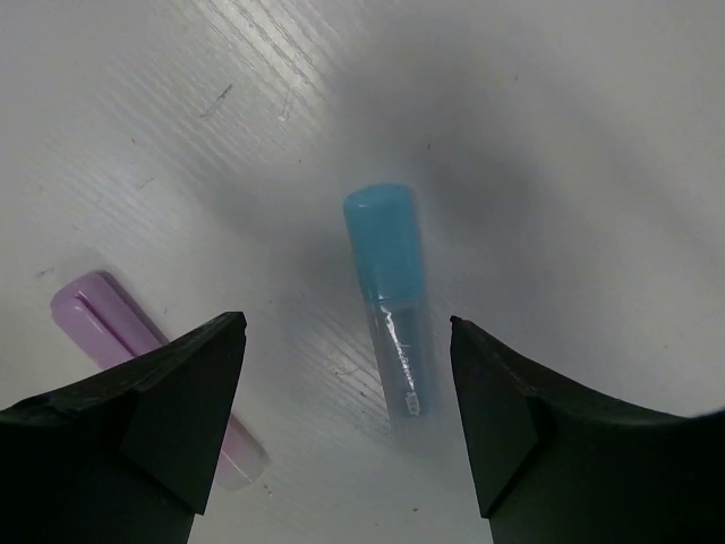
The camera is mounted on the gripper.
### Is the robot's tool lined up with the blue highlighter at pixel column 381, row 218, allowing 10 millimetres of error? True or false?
False

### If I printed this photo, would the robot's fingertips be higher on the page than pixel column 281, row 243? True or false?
False

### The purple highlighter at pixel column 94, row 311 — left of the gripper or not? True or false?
True

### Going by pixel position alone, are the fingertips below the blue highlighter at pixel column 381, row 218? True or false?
True

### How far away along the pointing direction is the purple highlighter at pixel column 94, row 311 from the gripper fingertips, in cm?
1.6

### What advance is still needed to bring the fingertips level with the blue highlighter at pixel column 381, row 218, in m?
0.033

